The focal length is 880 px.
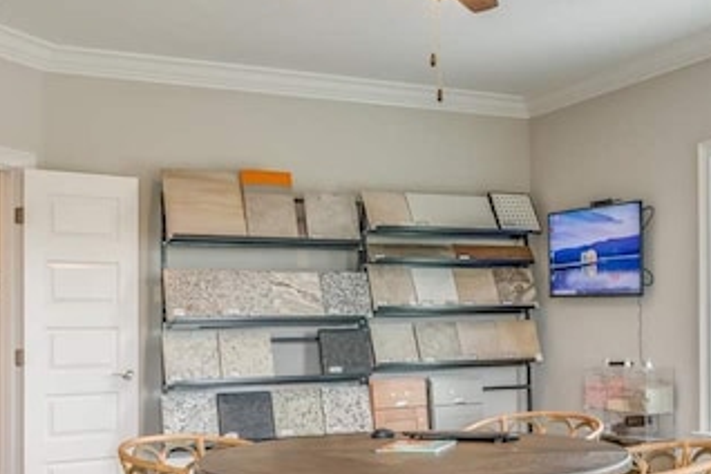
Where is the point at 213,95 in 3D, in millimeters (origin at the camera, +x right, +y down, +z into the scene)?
(-849, -859, 5655)

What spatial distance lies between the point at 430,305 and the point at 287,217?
1.07 metres

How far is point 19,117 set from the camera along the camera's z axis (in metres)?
5.18

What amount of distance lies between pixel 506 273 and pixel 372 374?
1.17 metres

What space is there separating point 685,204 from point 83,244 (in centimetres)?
339

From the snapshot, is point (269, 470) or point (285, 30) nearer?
point (269, 470)

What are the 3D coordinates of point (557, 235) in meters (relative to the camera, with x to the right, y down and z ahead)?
(1.36, -0.01, 5.80)

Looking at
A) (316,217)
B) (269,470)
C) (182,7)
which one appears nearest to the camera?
(269,470)

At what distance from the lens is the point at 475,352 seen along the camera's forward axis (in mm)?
5735

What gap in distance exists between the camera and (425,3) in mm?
4415

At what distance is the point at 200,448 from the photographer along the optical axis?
12.1ft

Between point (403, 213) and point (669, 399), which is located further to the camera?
point (403, 213)

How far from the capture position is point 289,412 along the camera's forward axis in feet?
17.3

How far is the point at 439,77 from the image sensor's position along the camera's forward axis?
541cm

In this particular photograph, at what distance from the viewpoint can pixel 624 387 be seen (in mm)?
4919

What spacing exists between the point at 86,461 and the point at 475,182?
309 centimetres

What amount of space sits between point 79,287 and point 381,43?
7.10ft

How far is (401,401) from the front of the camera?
217 inches

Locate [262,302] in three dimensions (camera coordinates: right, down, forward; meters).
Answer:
(-0.54, 0.40, 5.34)

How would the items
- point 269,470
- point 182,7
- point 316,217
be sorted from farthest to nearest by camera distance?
point 316,217, point 182,7, point 269,470

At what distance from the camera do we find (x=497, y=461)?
2713mm

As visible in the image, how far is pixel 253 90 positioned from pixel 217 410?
2.00 metres

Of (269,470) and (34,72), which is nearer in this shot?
(269,470)
